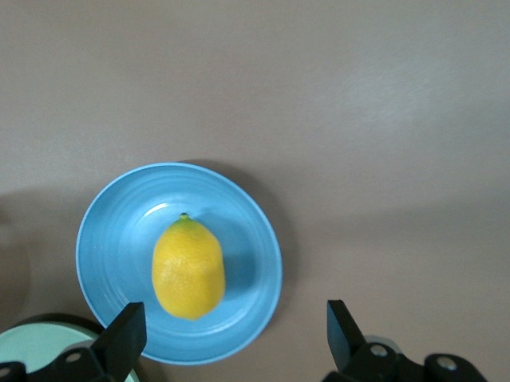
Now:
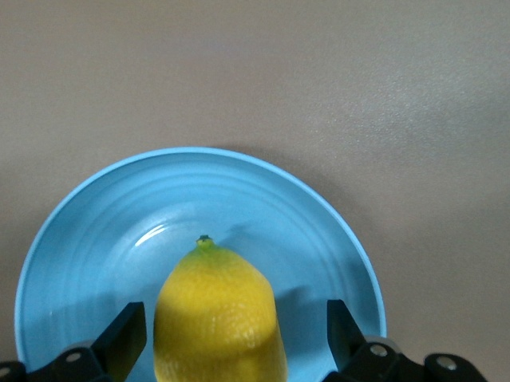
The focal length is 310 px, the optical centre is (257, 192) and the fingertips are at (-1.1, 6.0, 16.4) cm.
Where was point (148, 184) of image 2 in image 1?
[154, 180]
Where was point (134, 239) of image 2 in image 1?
[144, 211]
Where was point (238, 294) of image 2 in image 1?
[196, 245]
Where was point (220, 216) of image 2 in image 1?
[196, 201]
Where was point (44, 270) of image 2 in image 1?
[91, 225]
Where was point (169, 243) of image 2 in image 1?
[165, 215]
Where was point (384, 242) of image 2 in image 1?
[293, 228]
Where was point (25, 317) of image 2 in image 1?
[81, 249]
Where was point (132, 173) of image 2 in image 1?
[145, 174]
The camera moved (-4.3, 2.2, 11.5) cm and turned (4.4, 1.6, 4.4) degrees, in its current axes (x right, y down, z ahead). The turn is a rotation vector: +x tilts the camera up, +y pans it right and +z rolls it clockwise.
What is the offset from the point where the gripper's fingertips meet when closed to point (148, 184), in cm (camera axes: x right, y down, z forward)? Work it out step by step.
In image 1: (154, 180)
Lens distortion: small
With the camera's turn undone = (154, 180) rotated by (-4.4, -1.6, -4.4) degrees = (144, 212)
Parallax in y = 212 - 184 = 28 px
Pixels from centre = 212 - 192 = 20 px
Depth = (focal length * move down - pixels from centre * move ahead) / parallax = (310 * 2.2 - 20 * 11.5) / 28 = (682 - 230) / 28 = 452 / 28 = 16.1 cm
Right of the camera = (x - centre x) * depth / focal length = (148 - 257) * 16.1 / 310 = -5.7 cm
Down from the camera = (y - centre y) * depth / focal length = (184 - 192) * 16.1 / 310 = -0.4 cm
From the fingertips = (right, down, depth) - fingertips = (-5.7, -0.4, 16.1) - (-1.1, 6.0, 16.4) = (-4.6, -6.4, -0.3) cm
Is that point where the fingertips would close? no
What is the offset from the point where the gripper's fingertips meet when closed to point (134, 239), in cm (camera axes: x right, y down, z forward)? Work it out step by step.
In image 1: (144, 211)
Lens distortion: small
With the camera's turn undone = (144, 211) rotated by (-4.4, -1.6, -4.4) degrees = (136, 245)
Parallax in y = 245 - 239 = 6 px, too small to triangulate
Depth ≈ 17.8 cm
Right of the camera = (x - centre x) * depth / focal length = (134 - 257) * 17.8 / 310 = -7.1 cm
Down from the camera = (y - centre y) * depth / focal length = (239 - 192) * 17.8 / 310 = 2.7 cm
From the fingertips = (right, down, depth) - fingertips = (-7.1, 2.7, 17.8) - (-1.1, 6.0, 16.4) = (-6.0, -3.3, 1.4) cm
Is that point where the fingertips would close? no
